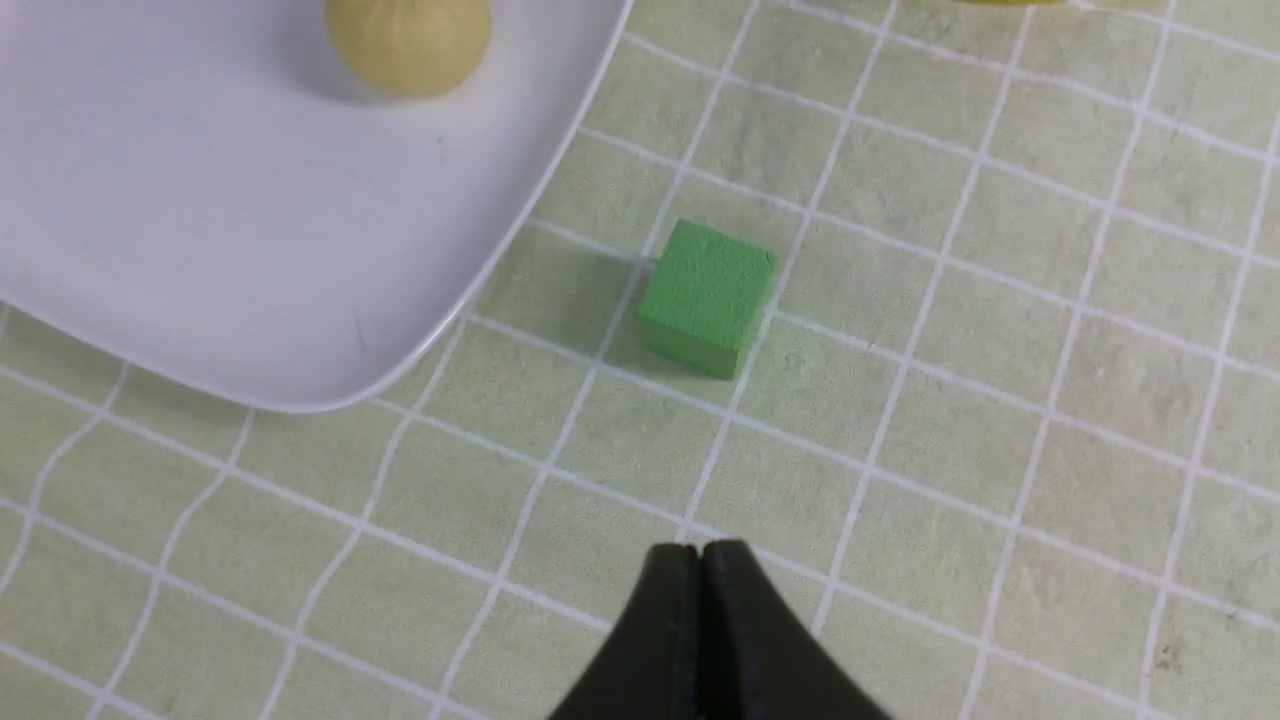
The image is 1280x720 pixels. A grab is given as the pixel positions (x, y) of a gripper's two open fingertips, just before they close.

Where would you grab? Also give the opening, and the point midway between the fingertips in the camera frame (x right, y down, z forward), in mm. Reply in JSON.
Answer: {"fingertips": [[626, 284], [784, 345]], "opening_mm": 57, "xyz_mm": [15, -21, 301]}

